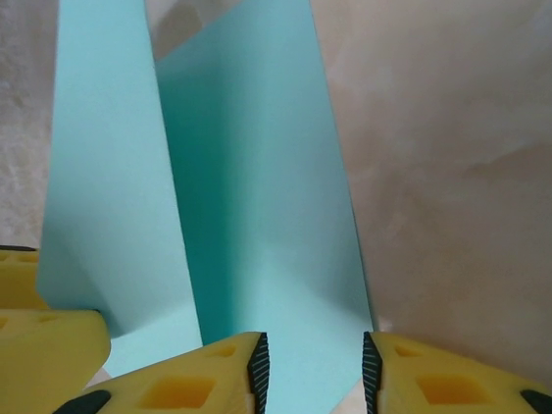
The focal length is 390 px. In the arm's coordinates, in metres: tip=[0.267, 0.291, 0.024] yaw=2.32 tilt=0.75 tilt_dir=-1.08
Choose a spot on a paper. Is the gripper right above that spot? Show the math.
Paper: at (112, 258)
Going straight down, the gripper lands at: (350, 325)
Gap right in the picture ≈ -0.057 m
Gap up in the picture ≈ 0.015 m
Picture right, in the arm's axes = (cos(yaw), sin(yaw)) = (cos(2.32), sin(2.32)) = (-0.681, 0.732)
Picture up, in the arm's axes = (-sin(yaw), cos(yaw)) = (-0.732, -0.681)
Move = gap right × picture right + gap up × picture up = -0.057 × (-0.681, 0.732) + 0.015 × (-0.732, -0.681) = (0.028, -0.052) m
Target = tip + move = (0.267, 0.291) + (0.028, -0.052) = (0.295, 0.239) m
Length of the move = √(0.028² + (-0.052)²) = 0.059 m
Lined up (within 0.02 m)? 0.059 ≥ 0.02, so no
